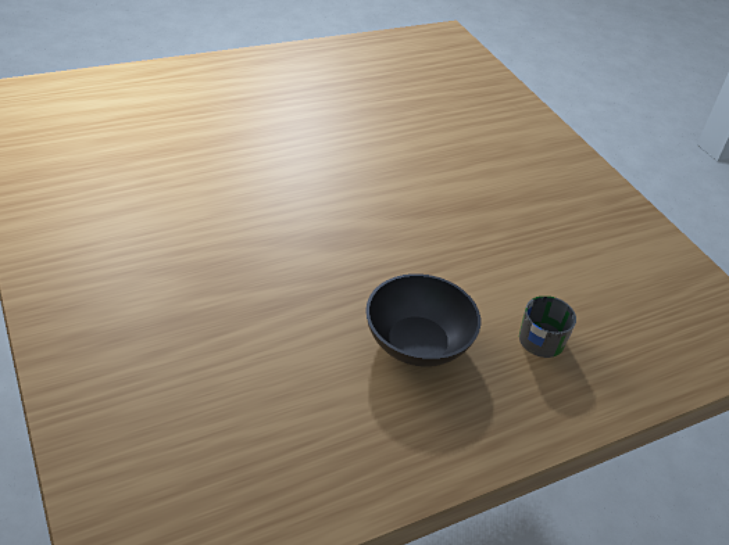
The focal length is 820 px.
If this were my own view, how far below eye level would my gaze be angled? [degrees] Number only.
44
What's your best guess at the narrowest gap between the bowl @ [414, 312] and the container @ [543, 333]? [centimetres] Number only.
4.6
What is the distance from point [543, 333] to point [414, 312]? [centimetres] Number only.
12.7
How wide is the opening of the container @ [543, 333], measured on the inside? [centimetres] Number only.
4.6
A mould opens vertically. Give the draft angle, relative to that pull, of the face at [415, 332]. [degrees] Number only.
90
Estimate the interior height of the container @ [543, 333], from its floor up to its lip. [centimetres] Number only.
3.4
